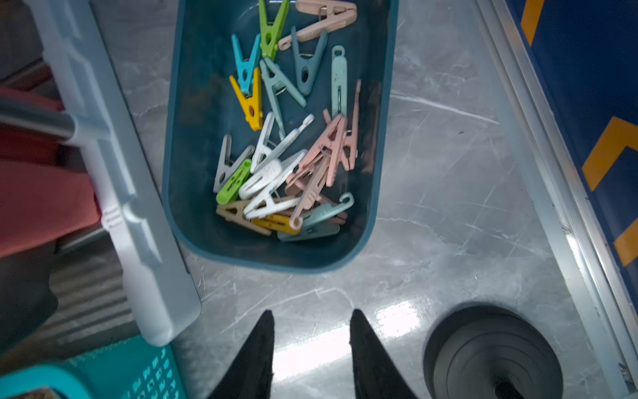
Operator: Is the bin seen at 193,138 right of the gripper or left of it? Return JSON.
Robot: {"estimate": "left"}
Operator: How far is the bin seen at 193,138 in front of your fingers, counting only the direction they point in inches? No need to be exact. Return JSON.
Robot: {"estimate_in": 5}
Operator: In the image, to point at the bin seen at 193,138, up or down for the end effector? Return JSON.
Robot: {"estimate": "up"}
